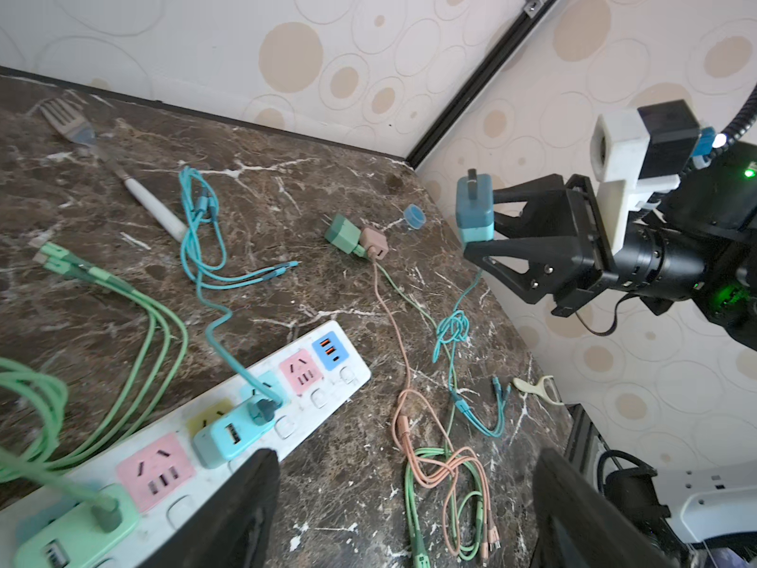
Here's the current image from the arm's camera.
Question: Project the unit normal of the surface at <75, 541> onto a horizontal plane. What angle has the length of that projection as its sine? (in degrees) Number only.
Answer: 6

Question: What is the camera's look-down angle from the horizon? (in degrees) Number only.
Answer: 39

